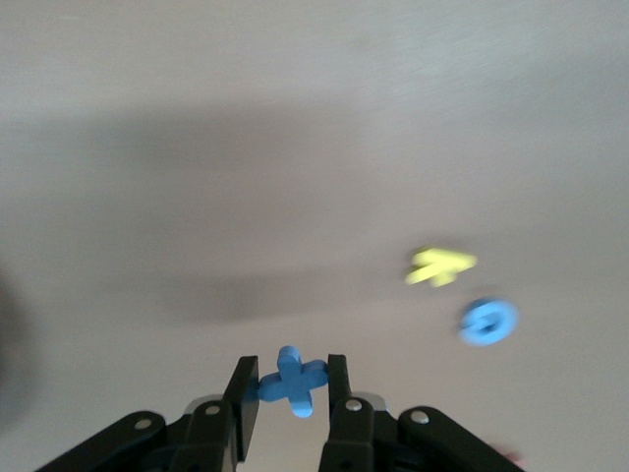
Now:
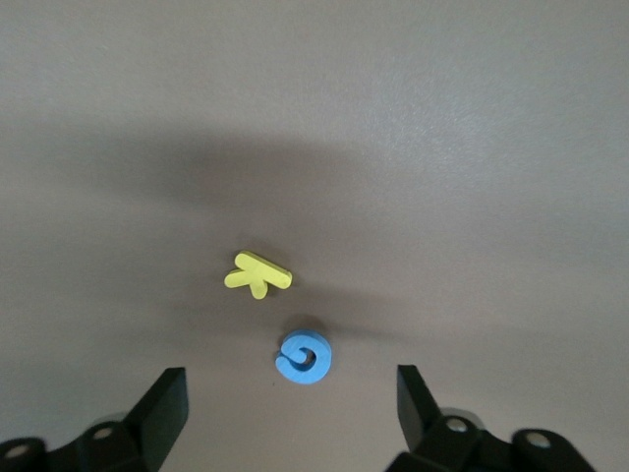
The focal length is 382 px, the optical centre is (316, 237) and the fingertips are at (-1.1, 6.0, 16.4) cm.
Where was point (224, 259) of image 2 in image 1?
[402, 259]
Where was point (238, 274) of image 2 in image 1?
[424, 269]
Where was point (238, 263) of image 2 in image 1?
[420, 259]
